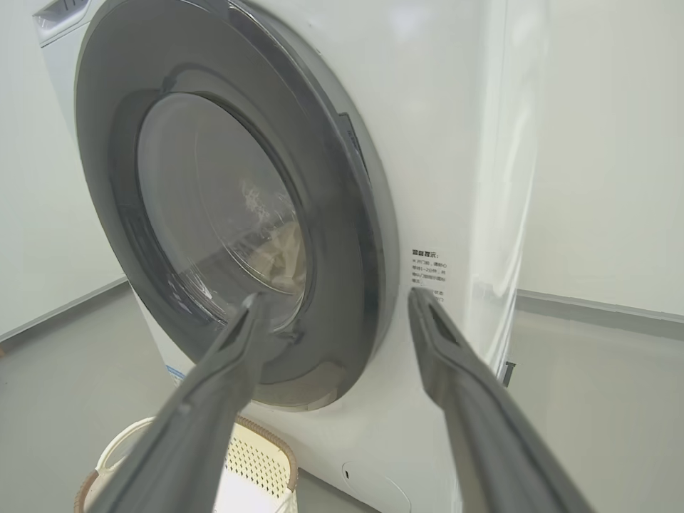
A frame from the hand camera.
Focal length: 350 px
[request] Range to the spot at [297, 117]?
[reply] approx. 24.9 cm
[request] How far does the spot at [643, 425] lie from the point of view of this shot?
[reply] approx. 65.6 cm
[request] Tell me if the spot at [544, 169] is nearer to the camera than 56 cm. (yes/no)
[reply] no
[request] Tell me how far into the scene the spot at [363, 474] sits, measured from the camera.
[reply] approx. 45.2 cm
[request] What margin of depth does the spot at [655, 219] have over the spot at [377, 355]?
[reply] approx. 36.7 cm
